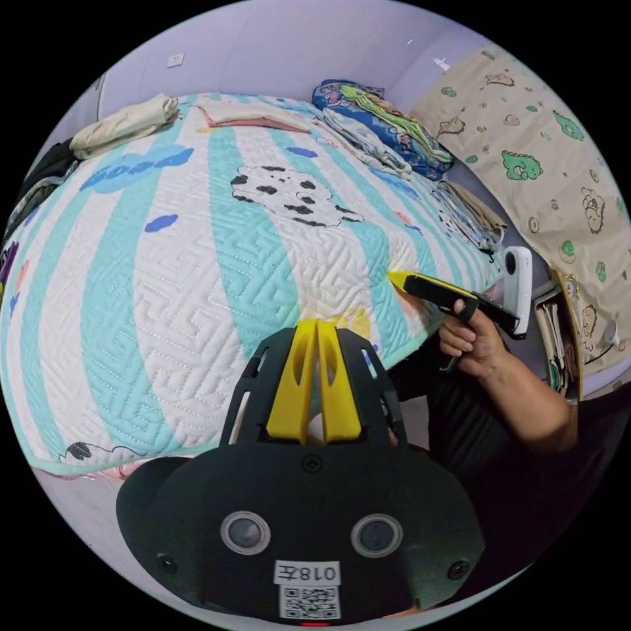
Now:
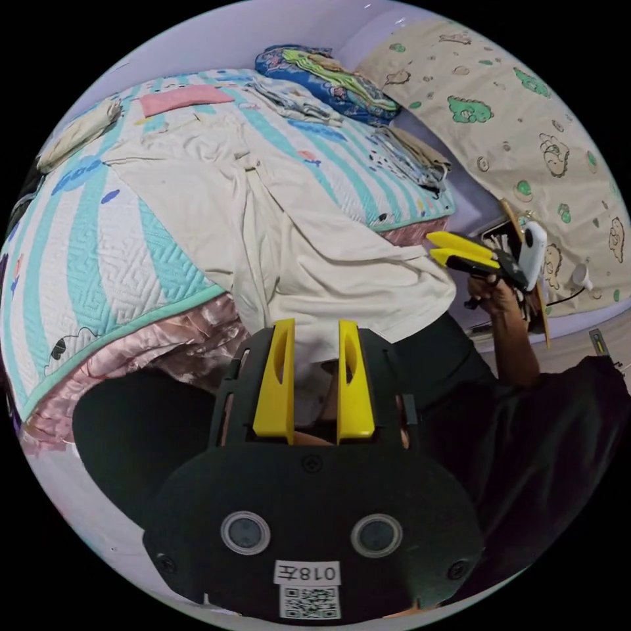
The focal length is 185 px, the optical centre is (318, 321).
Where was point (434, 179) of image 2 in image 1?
[492, 242]
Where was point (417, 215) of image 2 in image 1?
[483, 284]
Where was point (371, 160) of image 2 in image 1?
[442, 222]
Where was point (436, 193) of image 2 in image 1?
[490, 256]
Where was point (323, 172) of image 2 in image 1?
[424, 242]
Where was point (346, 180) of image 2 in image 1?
[441, 253]
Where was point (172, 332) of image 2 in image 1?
hidden
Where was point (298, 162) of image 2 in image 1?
[401, 226]
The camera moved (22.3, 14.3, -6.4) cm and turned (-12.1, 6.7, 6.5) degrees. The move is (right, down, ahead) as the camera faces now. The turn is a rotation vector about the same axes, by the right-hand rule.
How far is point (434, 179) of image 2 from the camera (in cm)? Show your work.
In image 1: (492, 242)
Lens distortion: too large to triangulate
Depth by eye ≈ 94.2 cm
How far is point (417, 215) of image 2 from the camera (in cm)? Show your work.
In image 1: (483, 284)
Lens distortion: too large to triangulate
Depth by eye ≈ 86.0 cm
